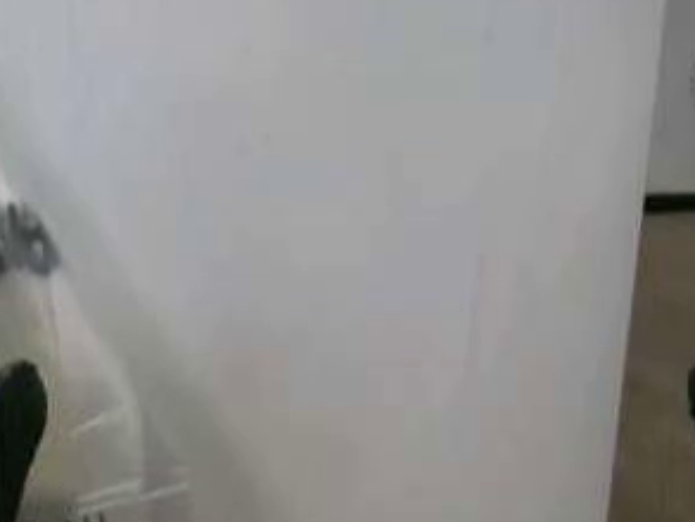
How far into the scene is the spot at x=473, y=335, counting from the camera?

About 56.6cm

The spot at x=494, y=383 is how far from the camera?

About 57.6cm

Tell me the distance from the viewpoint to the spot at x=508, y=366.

About 57.6cm

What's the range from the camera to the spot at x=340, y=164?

About 52.5cm

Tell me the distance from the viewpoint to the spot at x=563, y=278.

About 57.2cm

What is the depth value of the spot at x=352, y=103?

About 52.0cm

